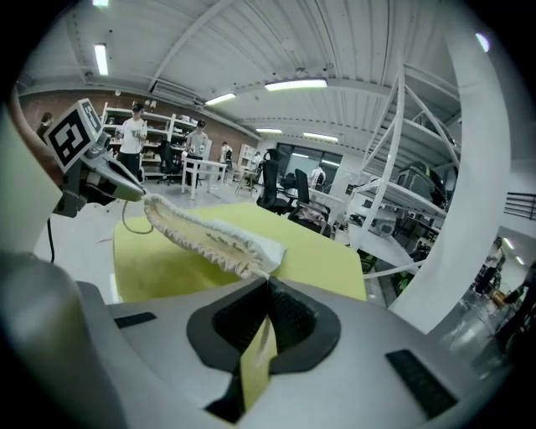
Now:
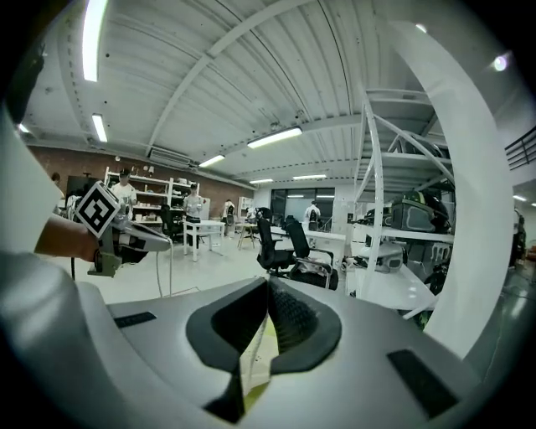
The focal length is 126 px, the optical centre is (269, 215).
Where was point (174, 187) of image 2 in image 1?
[176, 124]
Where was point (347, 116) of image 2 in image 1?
[376, 84]
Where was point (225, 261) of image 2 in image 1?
[223, 203]
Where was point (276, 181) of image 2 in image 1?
[285, 134]
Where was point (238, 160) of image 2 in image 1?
[249, 103]
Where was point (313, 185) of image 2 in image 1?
[322, 147]
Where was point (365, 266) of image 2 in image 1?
[360, 224]
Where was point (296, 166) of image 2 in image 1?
[310, 122]
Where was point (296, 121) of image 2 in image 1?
[322, 74]
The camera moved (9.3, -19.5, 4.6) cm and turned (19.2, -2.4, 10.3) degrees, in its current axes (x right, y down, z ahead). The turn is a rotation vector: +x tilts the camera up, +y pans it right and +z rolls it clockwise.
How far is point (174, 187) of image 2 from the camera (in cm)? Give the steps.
Match in image 1: (176, 124)
Lens distortion: too large to triangulate
Estimated depth ~ 363.5 cm
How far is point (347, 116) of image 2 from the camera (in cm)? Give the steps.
Match in image 1: (376, 84)
Lens distortion: too large to triangulate
Estimated depth ~ 166.7 cm
